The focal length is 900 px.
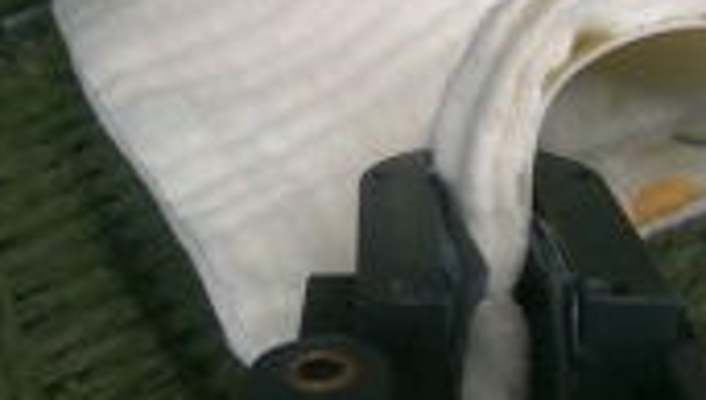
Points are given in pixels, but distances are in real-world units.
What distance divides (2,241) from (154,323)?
0.052 m

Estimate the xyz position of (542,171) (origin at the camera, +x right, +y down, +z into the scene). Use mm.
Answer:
(21, -3, 100)

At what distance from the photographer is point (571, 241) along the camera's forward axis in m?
0.083

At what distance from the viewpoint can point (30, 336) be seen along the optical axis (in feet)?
0.760

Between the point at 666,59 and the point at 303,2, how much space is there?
0.214 feet

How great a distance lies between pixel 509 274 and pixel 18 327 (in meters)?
0.174

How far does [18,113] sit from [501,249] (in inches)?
8.26

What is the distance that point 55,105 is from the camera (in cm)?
26.5

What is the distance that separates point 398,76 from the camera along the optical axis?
0.134m

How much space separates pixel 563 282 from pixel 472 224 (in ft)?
0.060

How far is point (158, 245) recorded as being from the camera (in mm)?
237

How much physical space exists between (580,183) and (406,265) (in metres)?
0.024

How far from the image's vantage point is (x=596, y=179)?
9.6cm

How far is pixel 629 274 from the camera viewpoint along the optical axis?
0.252ft

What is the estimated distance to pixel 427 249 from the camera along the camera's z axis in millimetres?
86

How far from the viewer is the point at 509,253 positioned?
0.301 feet

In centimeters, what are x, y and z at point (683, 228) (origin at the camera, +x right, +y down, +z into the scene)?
(8.0, 0.7, 21.5)

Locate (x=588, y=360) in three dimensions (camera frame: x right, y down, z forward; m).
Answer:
(0.020, 0.013, 0.074)
